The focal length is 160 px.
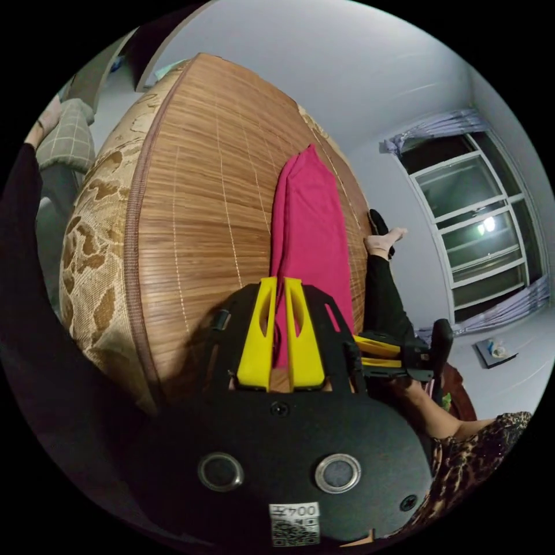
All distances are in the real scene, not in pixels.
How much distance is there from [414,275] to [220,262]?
95.21 inches

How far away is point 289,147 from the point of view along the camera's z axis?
0.43m

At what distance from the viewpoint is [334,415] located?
0.04m

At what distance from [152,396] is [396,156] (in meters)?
3.12

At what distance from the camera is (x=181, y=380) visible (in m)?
0.12

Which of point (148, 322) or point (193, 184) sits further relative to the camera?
point (193, 184)

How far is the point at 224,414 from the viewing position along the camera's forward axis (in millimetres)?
44

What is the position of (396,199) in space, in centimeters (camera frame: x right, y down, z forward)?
(164.8, -117.2, 176.6)

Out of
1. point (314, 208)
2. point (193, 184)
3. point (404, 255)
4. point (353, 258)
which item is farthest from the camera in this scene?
point (404, 255)

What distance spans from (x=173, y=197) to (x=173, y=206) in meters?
0.01

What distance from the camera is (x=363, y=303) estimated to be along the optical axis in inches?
21.02

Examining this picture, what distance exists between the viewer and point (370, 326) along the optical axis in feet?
1.59

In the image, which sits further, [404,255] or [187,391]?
[404,255]

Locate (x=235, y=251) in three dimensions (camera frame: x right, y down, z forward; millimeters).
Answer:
(-57, -40, 201)

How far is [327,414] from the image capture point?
0.04 meters

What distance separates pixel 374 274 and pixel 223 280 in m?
0.62

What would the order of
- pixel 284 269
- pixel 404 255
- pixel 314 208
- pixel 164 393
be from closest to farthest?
pixel 164 393 → pixel 284 269 → pixel 314 208 → pixel 404 255

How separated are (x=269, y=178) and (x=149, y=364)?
1.192ft

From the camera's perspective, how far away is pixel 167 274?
135 millimetres

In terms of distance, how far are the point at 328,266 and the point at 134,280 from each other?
1.129ft

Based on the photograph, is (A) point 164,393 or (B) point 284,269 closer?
(A) point 164,393

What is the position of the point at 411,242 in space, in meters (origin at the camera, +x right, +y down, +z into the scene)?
(1.775, -0.541, 1.713)

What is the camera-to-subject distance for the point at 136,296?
0.11 meters
